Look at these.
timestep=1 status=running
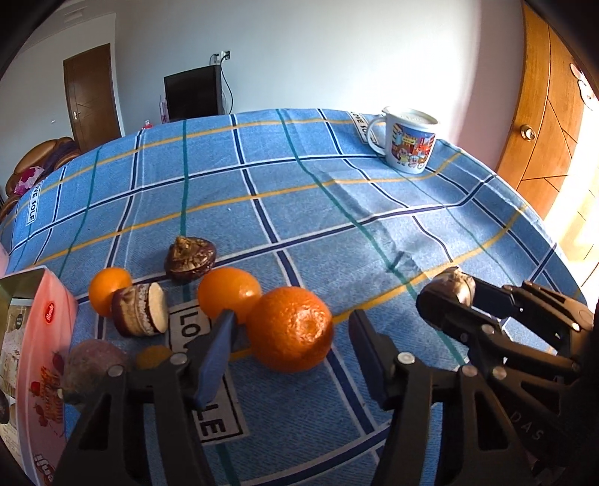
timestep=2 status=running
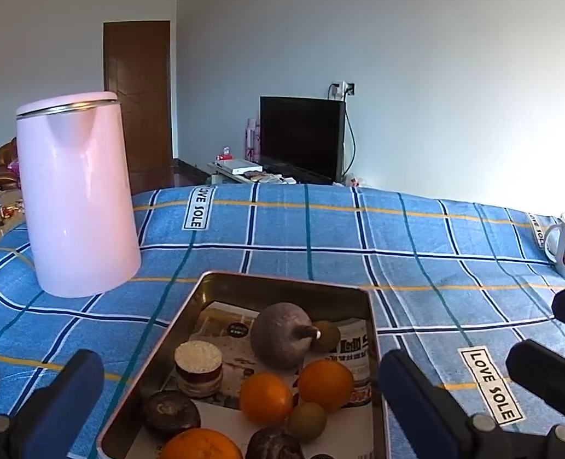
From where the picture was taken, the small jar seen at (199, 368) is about 0.20 m away.
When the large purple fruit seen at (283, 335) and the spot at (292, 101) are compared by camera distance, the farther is the spot at (292, 101).
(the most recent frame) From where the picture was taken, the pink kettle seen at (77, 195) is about 0.29 m away.
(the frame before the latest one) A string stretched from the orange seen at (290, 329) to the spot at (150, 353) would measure 0.08 m.
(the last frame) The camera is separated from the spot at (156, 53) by 3.76 m.
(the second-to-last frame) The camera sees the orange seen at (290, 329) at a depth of 0.10 m.
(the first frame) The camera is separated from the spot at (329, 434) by 0.09 m.
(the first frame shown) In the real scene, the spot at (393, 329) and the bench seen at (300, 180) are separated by 0.20 m, point to point.
